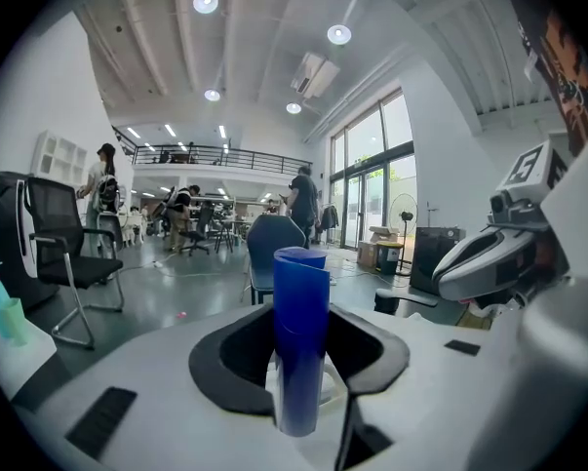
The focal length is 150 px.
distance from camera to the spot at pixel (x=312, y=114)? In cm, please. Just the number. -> 462.6
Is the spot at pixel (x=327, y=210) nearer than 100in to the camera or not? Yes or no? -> No.
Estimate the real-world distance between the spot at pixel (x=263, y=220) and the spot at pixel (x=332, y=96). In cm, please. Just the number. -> 524.0
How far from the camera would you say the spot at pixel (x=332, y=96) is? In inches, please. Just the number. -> 139.6
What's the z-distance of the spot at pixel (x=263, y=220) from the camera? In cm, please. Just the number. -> 109.5
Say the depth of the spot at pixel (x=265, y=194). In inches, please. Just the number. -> 251.2
